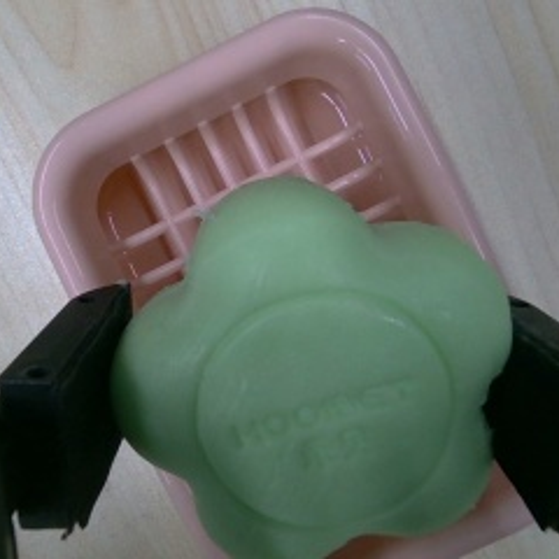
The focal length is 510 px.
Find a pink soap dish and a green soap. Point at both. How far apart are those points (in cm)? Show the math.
Pink soap dish: at (294, 103), depth ~ 11.8 cm
Green soap: at (308, 364), depth ~ 6.8 cm
Difference in the image plane ~ 5.2 cm
Depth difference = 11.8 - 6.8 = 5.0 cm
Distance = sqrt(difference in the image plane**2 + depth difference**2) = sqrt(5.2**2 + 5.0**2) = 7.2 cm
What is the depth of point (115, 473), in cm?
14.4
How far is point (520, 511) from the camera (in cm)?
11.1
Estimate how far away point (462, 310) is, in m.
0.07
